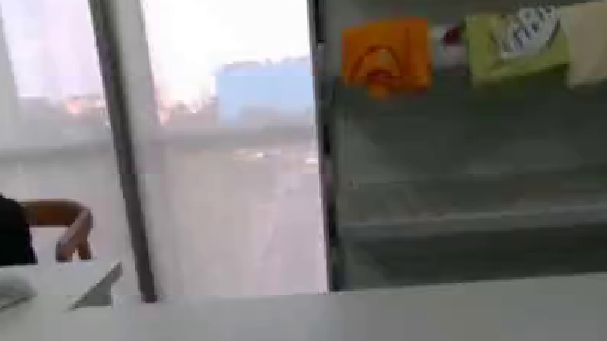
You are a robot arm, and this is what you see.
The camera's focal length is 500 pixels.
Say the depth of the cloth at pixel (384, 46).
101.9 cm
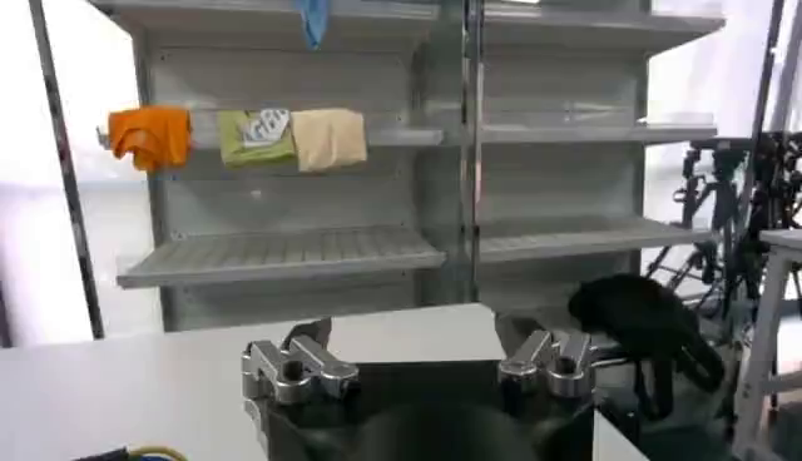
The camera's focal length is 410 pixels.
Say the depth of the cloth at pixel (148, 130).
100.3 cm
